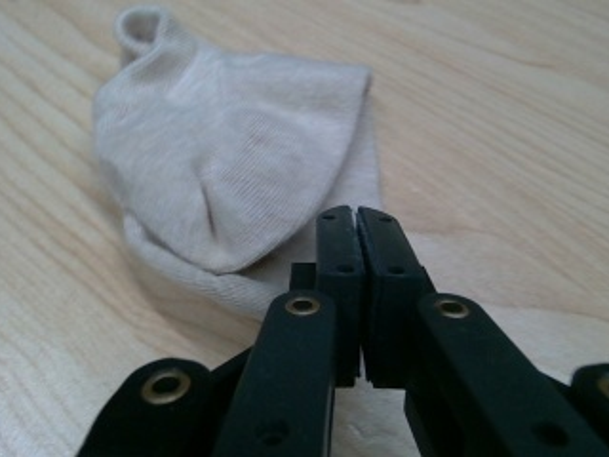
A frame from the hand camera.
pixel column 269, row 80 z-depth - 128 mm.
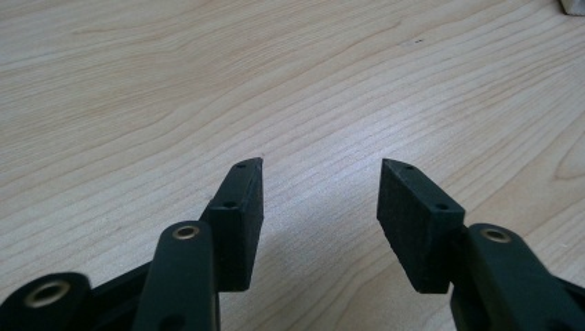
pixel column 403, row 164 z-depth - 95 mm.
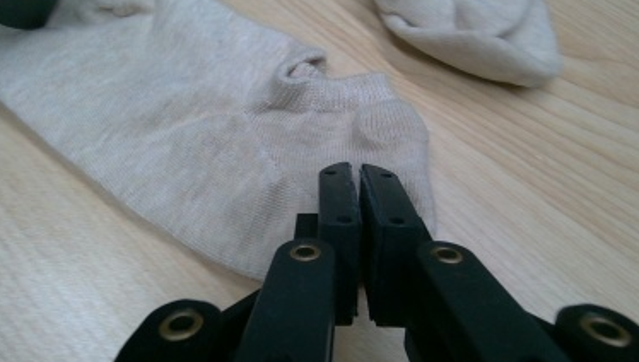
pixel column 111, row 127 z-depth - 104 mm.
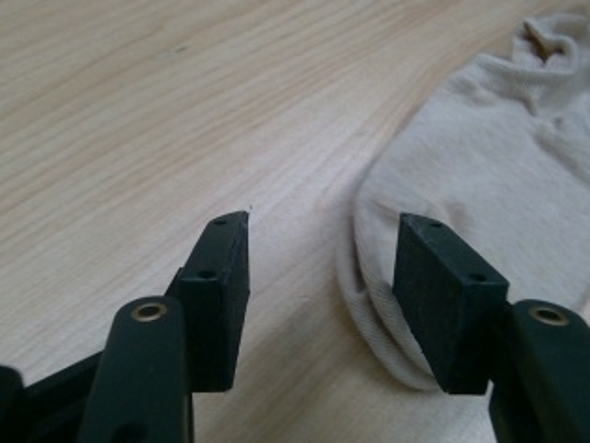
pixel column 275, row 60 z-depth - 190 mm.
